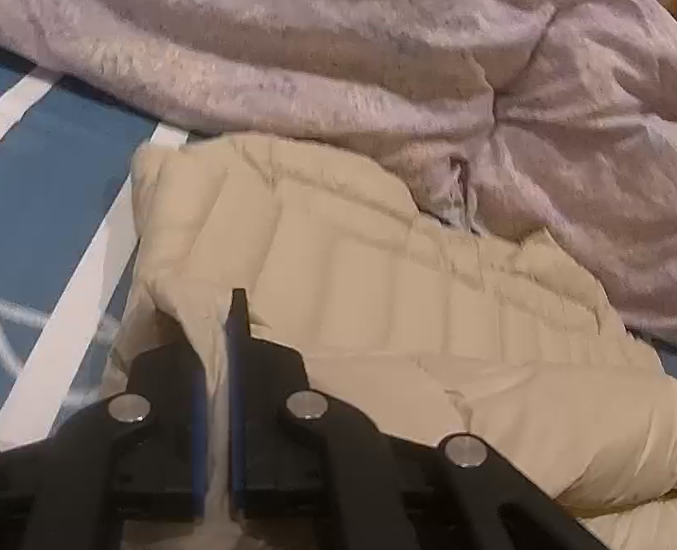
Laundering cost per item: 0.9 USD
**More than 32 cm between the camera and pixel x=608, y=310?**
yes

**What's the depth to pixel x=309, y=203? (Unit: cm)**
37.7 cm

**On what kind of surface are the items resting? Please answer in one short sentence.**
The items are resting on a blue fabric surface with white stripes, which resembles a bedsheet.

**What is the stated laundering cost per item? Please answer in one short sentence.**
The stated laundering cost is 0.9 USD per item.

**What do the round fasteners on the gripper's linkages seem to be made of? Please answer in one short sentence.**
The round fasteners seem to be made of silver-coloured metal.

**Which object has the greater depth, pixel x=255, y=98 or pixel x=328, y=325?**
pixel x=255, y=98

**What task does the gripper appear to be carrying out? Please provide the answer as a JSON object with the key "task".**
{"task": "grasping and handling a padded garment, possibly to fold it"}

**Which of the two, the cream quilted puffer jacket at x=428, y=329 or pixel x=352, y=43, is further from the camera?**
pixel x=352, y=43

